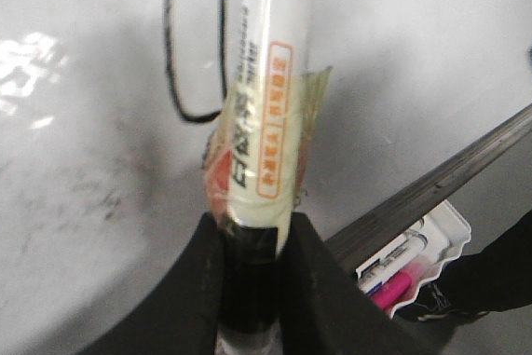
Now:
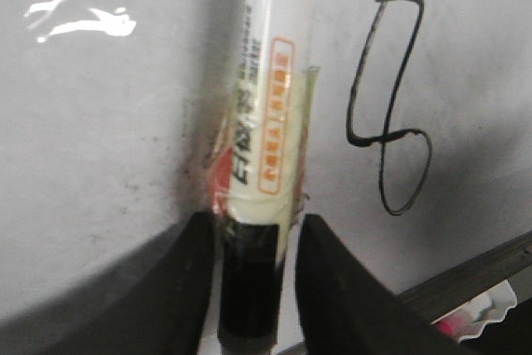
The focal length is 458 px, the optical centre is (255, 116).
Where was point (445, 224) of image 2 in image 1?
[338, 178]
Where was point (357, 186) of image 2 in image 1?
hidden
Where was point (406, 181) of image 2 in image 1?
hidden
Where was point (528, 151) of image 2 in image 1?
[410, 89]
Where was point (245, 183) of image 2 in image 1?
moved
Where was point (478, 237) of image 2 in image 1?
[381, 183]
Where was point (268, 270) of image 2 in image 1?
moved
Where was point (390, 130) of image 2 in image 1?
hidden
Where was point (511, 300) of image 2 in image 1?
[465, 236]
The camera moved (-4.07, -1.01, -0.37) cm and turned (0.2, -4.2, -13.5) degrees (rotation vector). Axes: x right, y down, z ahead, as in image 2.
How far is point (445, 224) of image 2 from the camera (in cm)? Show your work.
Match in image 1: (338, 178)
Lens distortion: small
Without the rotation = (338, 178) rotated by (-0.2, 4.2, 13.5) degrees = (356, 202)
Disparity in x = 356 − 445 = -89 px
Pixels from centre = 356 − 255 = 101 px
Depth = (focal length × move right − pixels from centre × move ahead) ÷ disparity = (458 × (-4.07) − 101 × (-0.37)) ÷ (-89) = (-1864.06 − (-37.37)) ÷ (-89) = -1826.69 ÷ (-89) = 20.5 cm
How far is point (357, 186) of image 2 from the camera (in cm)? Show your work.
Match in image 1: hidden, so can't triangulate
Estimated depth ≈ 16.3 cm
